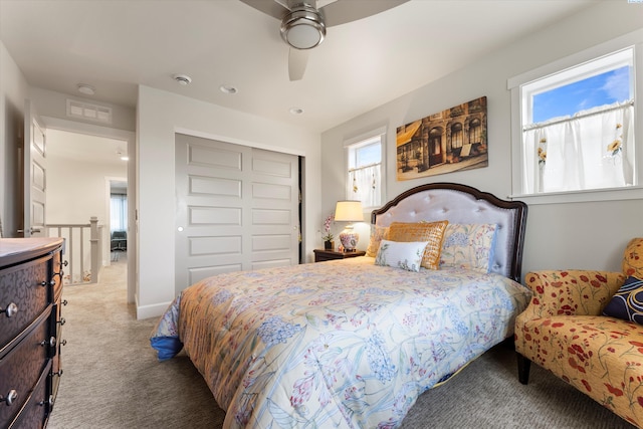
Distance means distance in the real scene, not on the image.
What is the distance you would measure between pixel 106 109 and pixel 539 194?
4817mm

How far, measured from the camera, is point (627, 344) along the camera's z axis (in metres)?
1.25

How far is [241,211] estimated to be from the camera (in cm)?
391

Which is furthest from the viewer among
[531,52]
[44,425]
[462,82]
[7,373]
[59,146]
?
[59,146]

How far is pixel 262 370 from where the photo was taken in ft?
3.26

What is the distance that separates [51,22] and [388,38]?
104 inches

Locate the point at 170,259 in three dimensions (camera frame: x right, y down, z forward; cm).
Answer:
(-177, 53, 318)

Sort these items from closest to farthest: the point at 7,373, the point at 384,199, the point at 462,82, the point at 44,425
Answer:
the point at 7,373 < the point at 44,425 < the point at 462,82 < the point at 384,199

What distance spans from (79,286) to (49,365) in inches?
179

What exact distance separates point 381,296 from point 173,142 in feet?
9.92

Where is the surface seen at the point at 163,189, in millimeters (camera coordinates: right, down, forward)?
(-1840, -292, 3164)

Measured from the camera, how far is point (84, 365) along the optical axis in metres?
2.04

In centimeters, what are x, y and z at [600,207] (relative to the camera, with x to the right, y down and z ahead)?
(200, -5, 195)

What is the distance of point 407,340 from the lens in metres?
1.31

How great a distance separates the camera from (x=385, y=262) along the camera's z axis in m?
2.49

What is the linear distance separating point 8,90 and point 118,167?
5192 mm

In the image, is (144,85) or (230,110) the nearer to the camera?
(144,85)

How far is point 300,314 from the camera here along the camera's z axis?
119cm

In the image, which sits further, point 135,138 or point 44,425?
point 135,138

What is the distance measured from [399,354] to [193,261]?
3.01m

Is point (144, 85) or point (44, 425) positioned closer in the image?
point (44, 425)

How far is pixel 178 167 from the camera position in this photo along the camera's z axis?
344 cm

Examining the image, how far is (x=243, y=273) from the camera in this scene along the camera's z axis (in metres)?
2.08
